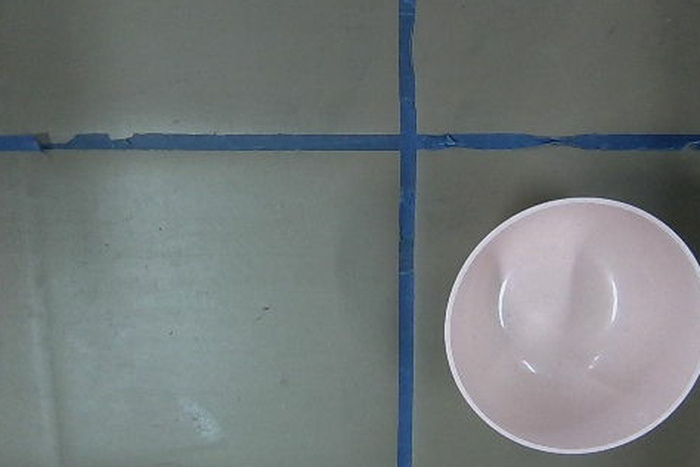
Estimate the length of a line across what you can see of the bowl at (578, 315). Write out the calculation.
Physical span ≈ 15.1 cm
Edge pixels: (578, 198), (578, 452)
Span in the image = 452 − 198 = 254 px
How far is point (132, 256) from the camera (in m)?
0.448
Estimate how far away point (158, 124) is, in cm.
43.1
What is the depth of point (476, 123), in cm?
42.8
